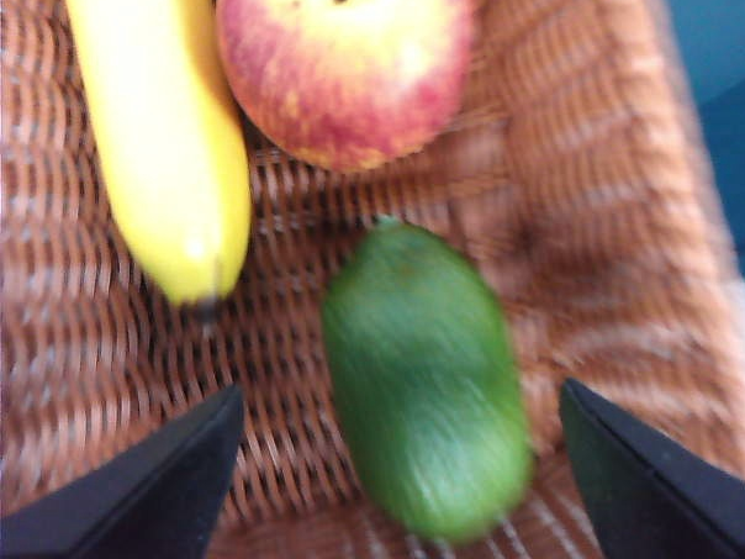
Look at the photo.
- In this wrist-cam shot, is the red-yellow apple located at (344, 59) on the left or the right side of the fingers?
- Left for the red-yellow apple located at (344, 59).
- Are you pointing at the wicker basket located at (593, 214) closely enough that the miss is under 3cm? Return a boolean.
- False
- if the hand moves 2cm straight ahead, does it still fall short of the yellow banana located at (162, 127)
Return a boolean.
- True
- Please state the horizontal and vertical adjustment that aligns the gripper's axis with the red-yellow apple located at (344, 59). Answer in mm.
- Move the gripper 15mm left and 70mm up.
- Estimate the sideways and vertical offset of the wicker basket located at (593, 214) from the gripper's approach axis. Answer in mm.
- Aligning the claw with the wicker basket located at (593, 214) in the gripper's own frame takes 55mm right and 26mm up.
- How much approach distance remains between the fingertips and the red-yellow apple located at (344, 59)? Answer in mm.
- Still 38mm.
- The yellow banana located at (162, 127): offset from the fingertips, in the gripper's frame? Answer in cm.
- Move the gripper 6.6cm left, 5.2cm up and 5.0cm forward.
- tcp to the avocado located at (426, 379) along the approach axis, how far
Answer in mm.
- The avocado located at (426, 379): 12mm.
